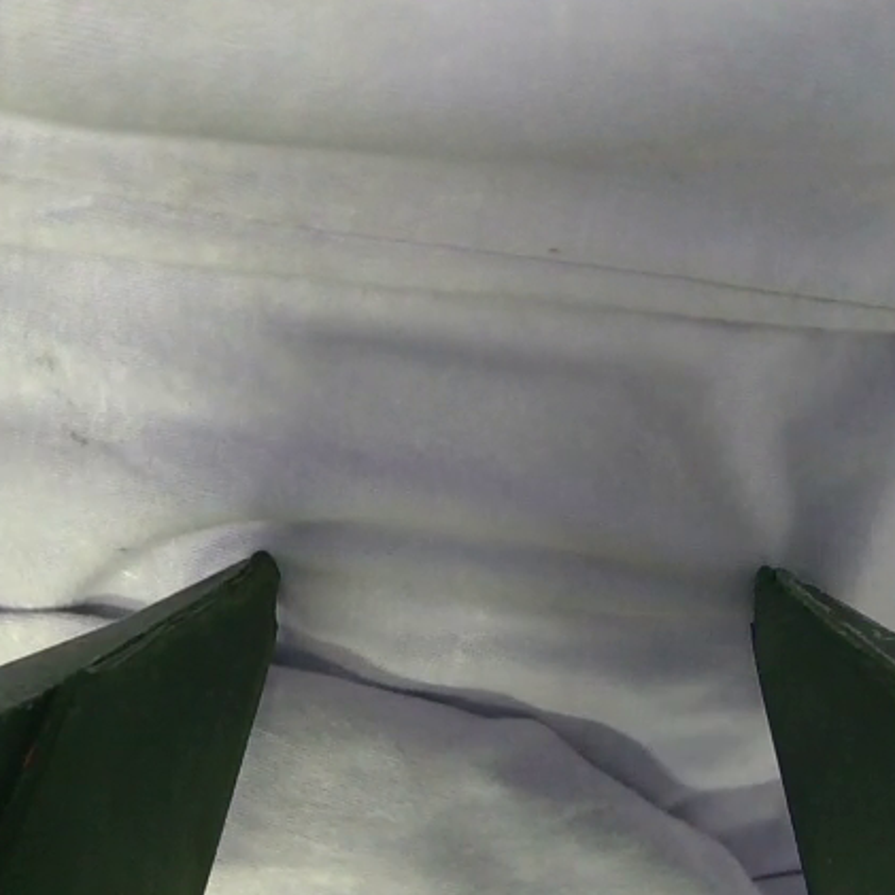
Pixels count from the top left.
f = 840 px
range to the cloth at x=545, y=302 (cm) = 12.9
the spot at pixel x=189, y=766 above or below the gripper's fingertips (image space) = below
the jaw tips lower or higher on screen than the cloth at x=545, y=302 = lower
